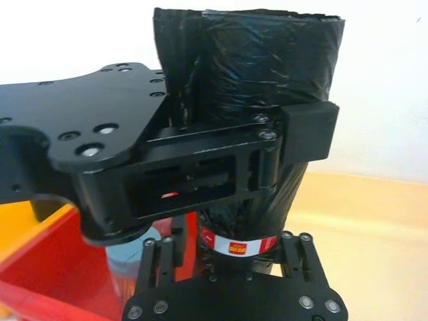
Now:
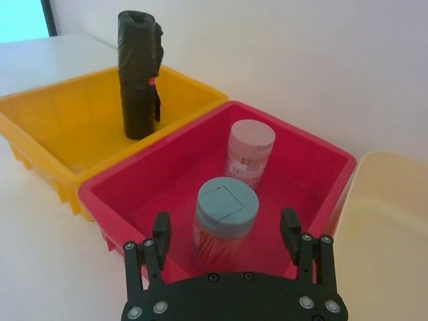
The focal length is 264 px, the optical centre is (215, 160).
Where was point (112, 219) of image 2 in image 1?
[25, 296]
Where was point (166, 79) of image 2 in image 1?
hidden
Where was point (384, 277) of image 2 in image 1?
hidden
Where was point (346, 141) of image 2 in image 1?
hidden
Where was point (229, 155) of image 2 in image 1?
hidden
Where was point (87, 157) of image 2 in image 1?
out of view
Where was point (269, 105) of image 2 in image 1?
hidden
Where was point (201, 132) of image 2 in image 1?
hidden
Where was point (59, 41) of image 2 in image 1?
out of view
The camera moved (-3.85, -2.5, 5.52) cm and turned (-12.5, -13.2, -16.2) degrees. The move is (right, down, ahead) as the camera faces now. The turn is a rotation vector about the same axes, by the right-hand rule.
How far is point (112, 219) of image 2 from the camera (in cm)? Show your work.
In image 1: (25, 296)
Lens distortion: small
Without the rotation = (25, 296) rotated by (12.5, 13.2, 16.2) degrees = (96, 179)
Disparity in y = 179 - 219 = -40 px
Pixels from centre = 179 - 160 = 19 px
Depth = (focal length · move down - pixels from centre · move ahead) / disparity = (264 · (-2.5) - 19 · 5.52) / (-40) = (-660 - 104.88) / (-40) = -764.88 / (-40) = 19.1 cm
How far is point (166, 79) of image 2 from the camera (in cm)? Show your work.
In image 1: hidden, so can't triangulate
Depth by eye ≈ 41.2 cm
